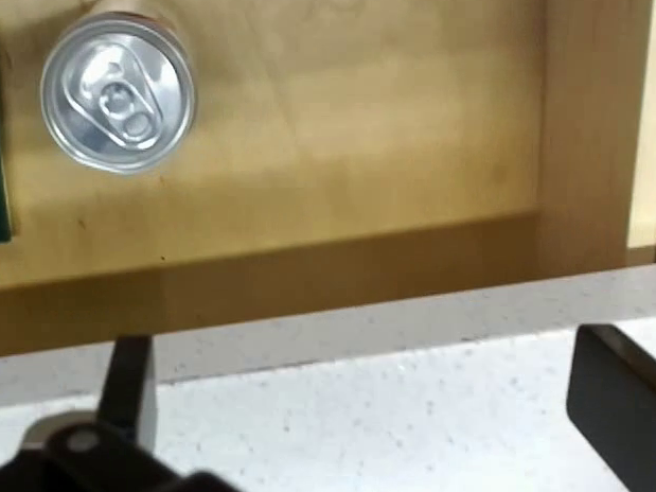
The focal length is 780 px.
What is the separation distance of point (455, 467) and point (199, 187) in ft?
0.623

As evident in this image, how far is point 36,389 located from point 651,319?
8.55 inches

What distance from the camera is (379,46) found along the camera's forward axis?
1.270 feet

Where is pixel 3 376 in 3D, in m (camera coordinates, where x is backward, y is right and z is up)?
(-0.277, -0.122, -0.049)

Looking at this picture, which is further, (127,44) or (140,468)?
(127,44)

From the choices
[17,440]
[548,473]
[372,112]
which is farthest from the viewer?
[372,112]

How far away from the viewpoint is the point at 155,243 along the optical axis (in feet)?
1.331

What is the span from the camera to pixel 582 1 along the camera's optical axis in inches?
13.90

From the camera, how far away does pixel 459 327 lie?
0.948ft

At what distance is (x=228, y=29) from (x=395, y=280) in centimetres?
16.0

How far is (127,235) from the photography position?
1.320 ft

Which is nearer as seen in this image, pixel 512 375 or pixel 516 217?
pixel 512 375

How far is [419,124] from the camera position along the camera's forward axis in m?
0.405

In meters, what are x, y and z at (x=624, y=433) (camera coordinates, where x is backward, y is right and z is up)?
(-0.147, 0.052, -0.034)

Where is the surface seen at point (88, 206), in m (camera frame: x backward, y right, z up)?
(-0.393, -0.125, 0.021)

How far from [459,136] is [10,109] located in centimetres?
22.5

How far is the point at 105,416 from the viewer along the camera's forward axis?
4.76 inches

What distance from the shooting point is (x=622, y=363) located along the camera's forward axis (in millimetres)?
149

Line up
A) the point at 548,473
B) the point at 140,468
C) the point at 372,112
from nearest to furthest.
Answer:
the point at 140,468 → the point at 548,473 → the point at 372,112

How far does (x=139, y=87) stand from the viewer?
269 mm

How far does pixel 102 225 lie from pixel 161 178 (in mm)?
41

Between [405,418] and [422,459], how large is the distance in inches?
0.81

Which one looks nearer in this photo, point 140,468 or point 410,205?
point 140,468
